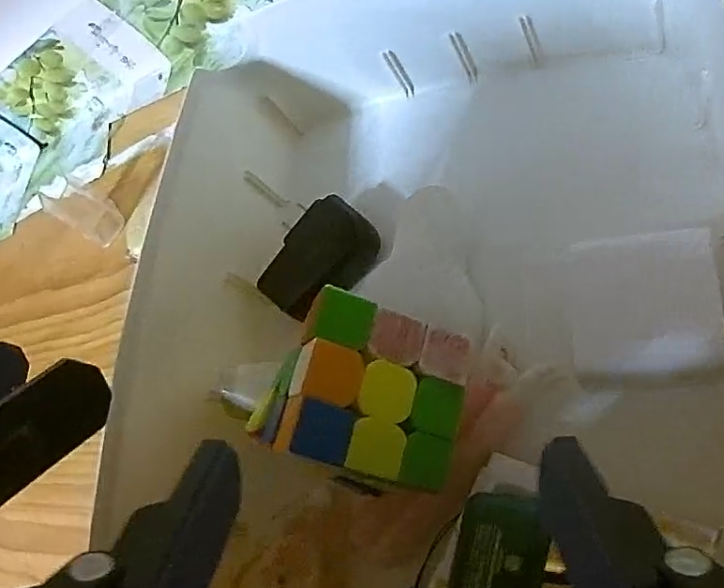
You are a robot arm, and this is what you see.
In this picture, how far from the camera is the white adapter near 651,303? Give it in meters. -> 0.183
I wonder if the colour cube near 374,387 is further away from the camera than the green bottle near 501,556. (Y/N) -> Y.
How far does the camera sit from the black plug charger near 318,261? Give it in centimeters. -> 27.1
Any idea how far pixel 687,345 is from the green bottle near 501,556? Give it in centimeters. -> 9.4
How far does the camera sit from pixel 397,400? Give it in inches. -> 7.1
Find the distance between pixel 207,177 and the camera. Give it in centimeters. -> 27.4
